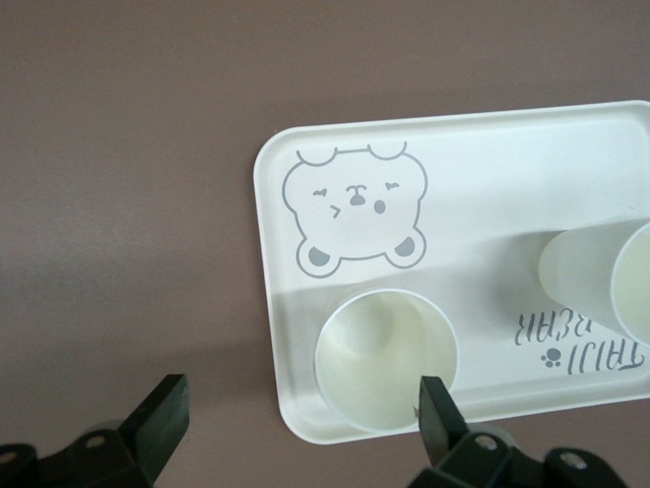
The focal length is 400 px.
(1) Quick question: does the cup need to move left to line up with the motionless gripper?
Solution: yes
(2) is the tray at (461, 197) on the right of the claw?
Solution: yes
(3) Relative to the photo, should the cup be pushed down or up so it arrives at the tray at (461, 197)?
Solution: up
